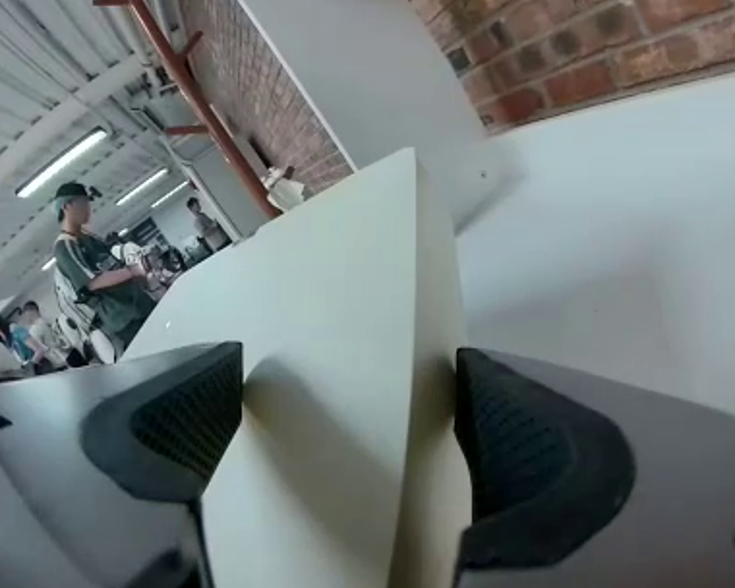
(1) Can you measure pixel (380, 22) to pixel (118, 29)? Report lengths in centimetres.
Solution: 294.2
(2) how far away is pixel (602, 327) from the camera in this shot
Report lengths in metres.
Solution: 0.205
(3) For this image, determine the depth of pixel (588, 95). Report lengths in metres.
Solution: 0.305
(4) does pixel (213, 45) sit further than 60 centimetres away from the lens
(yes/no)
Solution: Yes.
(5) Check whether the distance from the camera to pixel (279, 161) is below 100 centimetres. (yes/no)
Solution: No.
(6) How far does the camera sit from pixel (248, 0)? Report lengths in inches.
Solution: 9.0
